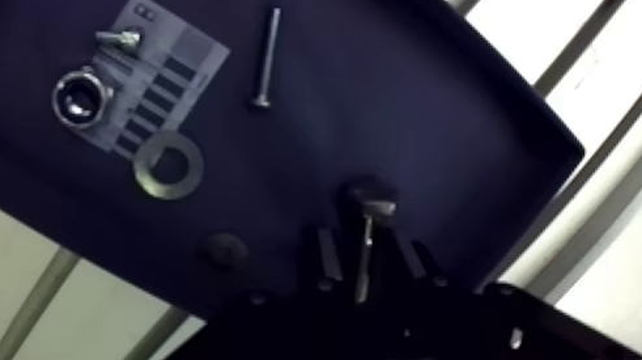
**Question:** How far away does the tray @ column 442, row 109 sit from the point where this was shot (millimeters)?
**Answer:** 175 mm

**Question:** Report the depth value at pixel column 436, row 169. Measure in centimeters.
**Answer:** 18.3 cm

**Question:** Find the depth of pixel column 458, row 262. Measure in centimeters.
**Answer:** 19.1 cm

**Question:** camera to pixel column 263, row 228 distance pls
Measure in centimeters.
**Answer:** 17.8 cm

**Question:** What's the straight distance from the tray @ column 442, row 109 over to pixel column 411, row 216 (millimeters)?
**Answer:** 42 mm

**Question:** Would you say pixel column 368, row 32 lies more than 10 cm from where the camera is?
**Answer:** Yes

